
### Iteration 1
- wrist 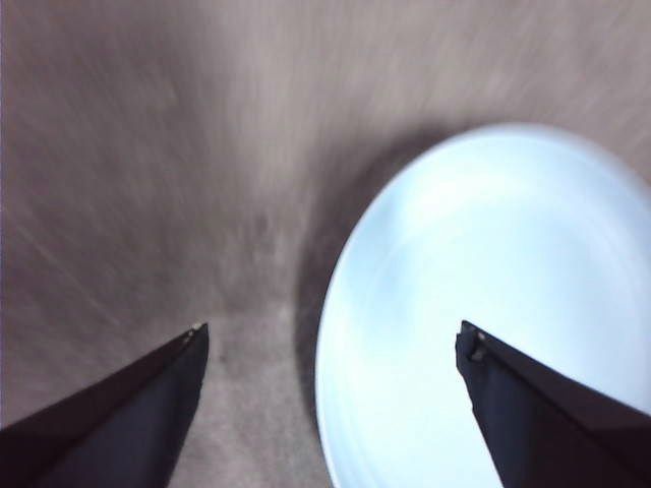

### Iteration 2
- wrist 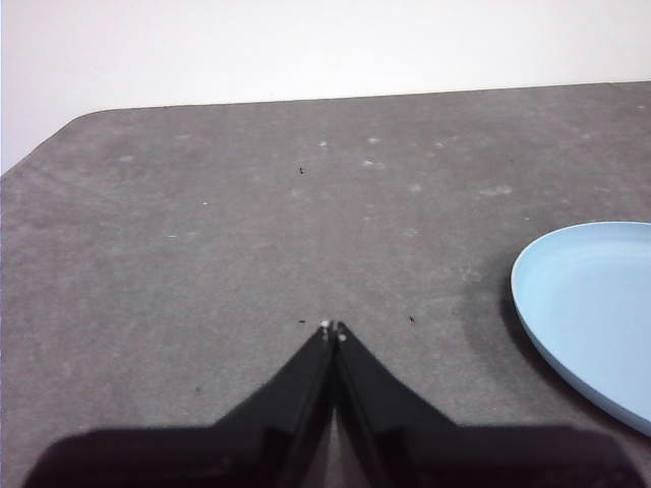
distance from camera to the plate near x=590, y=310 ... 0.307 m.
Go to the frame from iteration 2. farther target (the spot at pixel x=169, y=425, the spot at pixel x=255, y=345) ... The spot at pixel x=255, y=345.
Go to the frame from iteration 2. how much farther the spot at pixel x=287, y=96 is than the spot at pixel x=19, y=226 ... 0.322 m.
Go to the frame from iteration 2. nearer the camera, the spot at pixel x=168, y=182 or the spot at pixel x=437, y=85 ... The spot at pixel x=168, y=182.
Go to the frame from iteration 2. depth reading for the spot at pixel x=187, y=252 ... 0.387 m.
